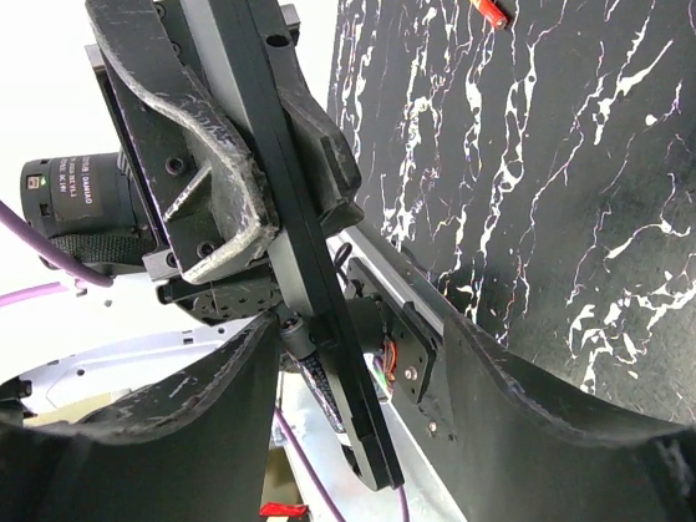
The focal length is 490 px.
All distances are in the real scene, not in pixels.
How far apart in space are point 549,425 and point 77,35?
657 millimetres

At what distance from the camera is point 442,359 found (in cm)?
45.1

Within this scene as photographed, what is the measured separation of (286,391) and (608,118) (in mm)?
837

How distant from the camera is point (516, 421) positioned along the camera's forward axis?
7.5cm

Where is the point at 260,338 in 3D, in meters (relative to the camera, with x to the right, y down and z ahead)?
(-0.021, 0.019, 0.119)

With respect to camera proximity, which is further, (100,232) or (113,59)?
(100,232)

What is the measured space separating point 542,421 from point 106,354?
1.366ft

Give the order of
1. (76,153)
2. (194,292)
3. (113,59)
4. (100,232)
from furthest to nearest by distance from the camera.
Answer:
(76,153), (194,292), (100,232), (113,59)

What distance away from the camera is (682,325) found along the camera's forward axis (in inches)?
9.56

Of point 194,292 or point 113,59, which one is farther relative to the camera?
point 194,292

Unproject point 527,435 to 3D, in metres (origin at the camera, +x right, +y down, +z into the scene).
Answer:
(0.026, 0.026, 0.070)

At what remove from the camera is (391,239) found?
0.532 meters

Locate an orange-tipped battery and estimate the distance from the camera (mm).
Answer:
[489, 9], 347 mm

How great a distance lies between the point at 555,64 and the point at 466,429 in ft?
0.909

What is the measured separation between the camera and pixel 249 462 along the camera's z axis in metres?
0.105

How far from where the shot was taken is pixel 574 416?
6.9 cm

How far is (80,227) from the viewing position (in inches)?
9.27

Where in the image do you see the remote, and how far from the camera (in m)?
(294, 256), 0.116 m

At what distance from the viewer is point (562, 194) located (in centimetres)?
31.0
